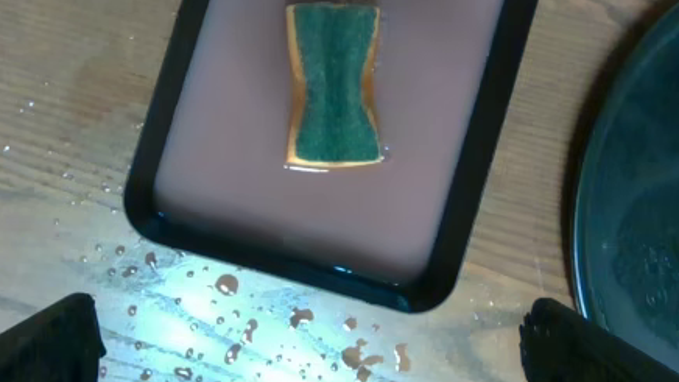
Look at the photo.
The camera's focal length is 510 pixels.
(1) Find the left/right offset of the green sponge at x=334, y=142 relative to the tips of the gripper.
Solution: Right 1.2 cm.
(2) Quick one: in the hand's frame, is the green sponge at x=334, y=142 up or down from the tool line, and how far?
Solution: Down 5.2 cm.
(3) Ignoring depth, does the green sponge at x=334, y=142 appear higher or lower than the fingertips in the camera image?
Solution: Higher.
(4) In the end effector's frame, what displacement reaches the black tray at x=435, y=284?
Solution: Right 7.7 cm, then down 14.5 cm, then forward 17.4 cm.
